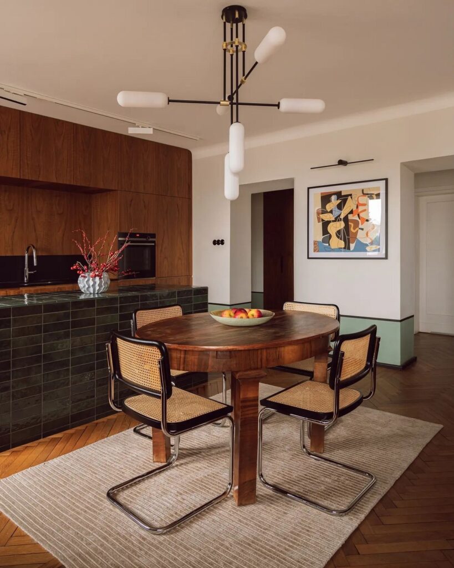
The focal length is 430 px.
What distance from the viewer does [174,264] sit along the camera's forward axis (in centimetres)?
598

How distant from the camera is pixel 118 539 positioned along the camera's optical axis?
186 cm

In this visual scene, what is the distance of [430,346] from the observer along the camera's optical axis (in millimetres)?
5613

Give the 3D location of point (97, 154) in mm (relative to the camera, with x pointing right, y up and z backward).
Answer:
(-1495, 1492, -4934)

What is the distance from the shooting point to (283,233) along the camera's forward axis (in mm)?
7781

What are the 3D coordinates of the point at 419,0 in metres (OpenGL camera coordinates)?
(1.12, 1.64, -2.49)

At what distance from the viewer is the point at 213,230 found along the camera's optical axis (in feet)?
19.4

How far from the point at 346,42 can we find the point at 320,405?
2.46 m

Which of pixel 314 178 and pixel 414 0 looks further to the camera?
pixel 314 178

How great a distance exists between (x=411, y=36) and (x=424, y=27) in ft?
0.41

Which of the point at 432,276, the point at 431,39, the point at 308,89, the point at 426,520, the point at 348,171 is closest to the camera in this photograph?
the point at 426,520

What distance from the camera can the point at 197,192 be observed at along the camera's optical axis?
6086 mm

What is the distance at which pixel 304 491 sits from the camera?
222 cm

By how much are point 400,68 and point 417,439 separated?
2.79 m

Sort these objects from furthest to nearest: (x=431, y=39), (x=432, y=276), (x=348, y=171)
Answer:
(x=432, y=276)
(x=348, y=171)
(x=431, y=39)

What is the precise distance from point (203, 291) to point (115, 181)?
6.53 feet

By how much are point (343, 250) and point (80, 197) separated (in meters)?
3.32

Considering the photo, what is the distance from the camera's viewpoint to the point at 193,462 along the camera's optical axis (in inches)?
101

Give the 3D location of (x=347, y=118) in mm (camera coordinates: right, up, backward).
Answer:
(1298, 1771, -4598)

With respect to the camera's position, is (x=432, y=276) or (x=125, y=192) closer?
(x=125, y=192)

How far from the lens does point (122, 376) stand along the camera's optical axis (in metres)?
2.13

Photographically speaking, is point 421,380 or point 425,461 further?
point 421,380

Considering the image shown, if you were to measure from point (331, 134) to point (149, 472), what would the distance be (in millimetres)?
3963
